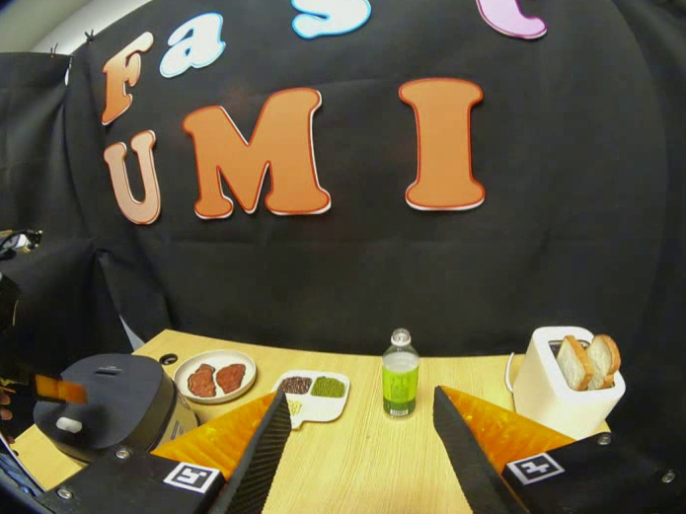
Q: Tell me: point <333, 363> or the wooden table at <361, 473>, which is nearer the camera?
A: the wooden table at <361, 473>
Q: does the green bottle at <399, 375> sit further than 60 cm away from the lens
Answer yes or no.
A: no
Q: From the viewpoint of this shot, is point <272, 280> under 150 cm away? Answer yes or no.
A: yes
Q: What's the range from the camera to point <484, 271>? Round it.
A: 62 cm
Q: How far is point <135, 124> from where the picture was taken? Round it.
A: 69 cm
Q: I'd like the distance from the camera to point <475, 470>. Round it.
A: 8 cm
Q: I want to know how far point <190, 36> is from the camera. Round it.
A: 54 cm
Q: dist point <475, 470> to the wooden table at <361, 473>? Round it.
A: 41 cm
